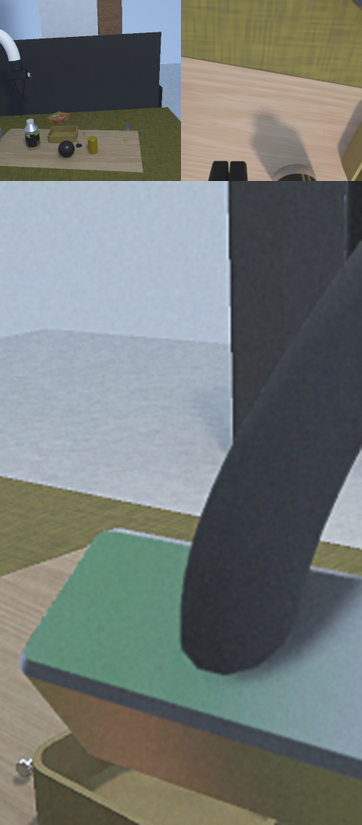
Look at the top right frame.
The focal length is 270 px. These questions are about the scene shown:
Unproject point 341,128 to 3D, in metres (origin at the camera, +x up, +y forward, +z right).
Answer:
(-0.045, 0.337, 0.084)

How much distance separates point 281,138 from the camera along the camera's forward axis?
339 millimetres

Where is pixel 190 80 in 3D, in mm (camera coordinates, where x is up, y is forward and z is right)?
(10, 277, -87)

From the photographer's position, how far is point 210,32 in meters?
0.248

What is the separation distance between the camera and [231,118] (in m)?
0.314

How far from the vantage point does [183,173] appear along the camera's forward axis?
36.4cm

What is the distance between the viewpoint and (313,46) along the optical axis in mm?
269

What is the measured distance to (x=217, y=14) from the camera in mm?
239

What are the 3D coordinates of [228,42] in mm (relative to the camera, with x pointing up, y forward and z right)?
(47, 257, -42)

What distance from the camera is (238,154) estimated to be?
0.351 m

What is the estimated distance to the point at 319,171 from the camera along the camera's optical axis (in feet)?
1.260

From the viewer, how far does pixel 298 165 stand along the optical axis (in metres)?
0.369
